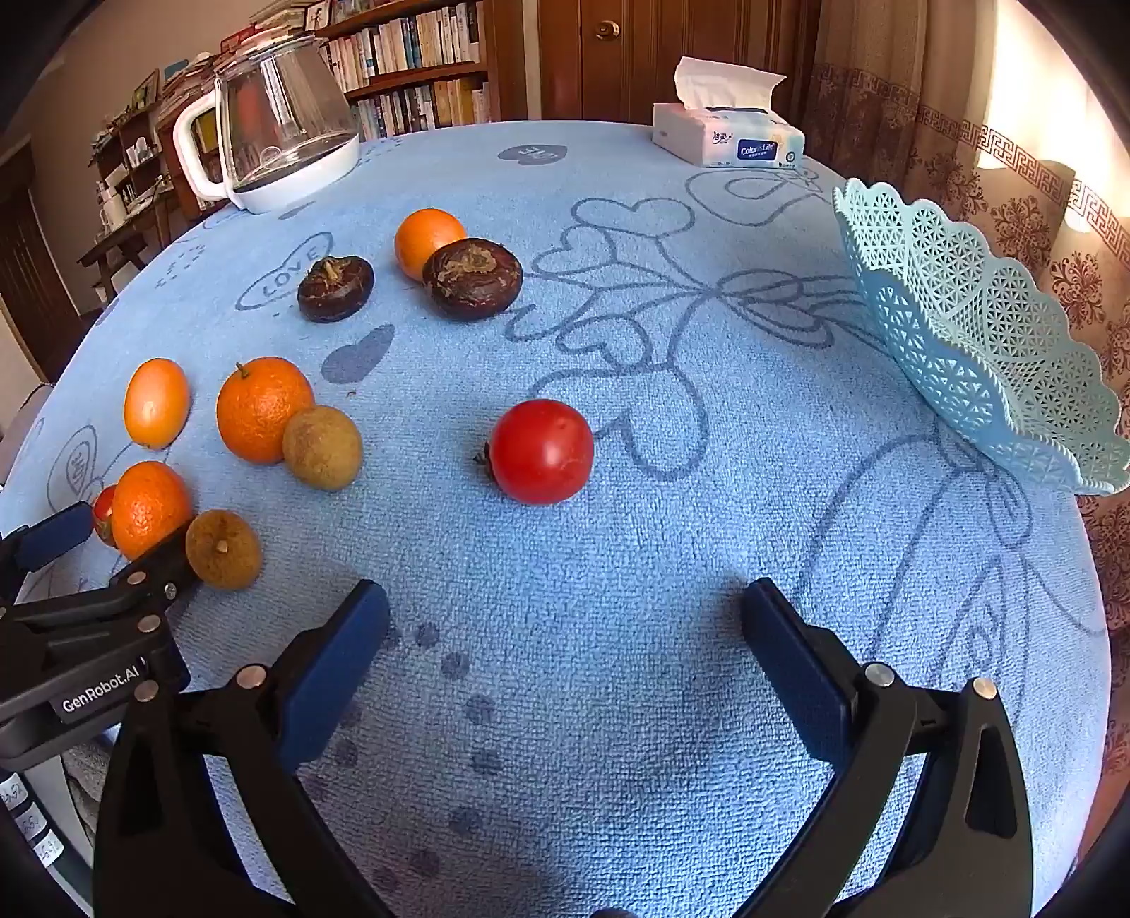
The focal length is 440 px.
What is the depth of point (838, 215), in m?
0.132
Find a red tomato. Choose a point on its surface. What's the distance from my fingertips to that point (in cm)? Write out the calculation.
Where the fingertips would meet: at (564, 582), depth: about 12.9 cm
Red tomato: at (542, 450), depth: about 11.0 cm
Ahead = object depth - fingertip depth = 11.0 - 12.9 = -1.9 cm
Right of the fingertips: about -0.6 cm
Down from the fingertips: about -4.0 cm
Total distance = sqrt(ahead^2 + right^2 + down^2) = sqrt((-1.9)^2 + (-0.6)^2 + (-4.0)^2) = 4.5 cm
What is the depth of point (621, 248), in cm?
20.3
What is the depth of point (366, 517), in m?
0.123
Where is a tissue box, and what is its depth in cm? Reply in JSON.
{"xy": [727, 138], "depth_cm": 27.6}
